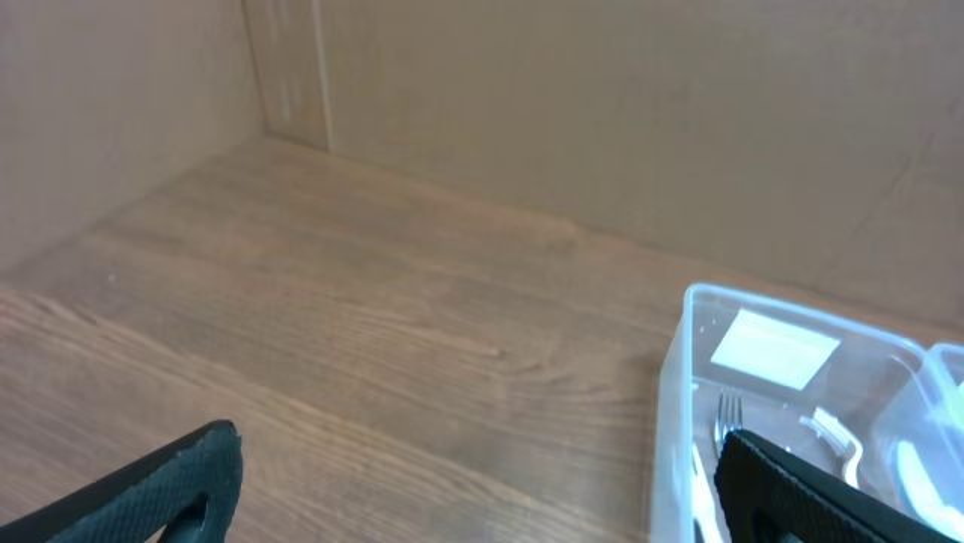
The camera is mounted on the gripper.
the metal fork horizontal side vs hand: right
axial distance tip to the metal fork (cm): 28
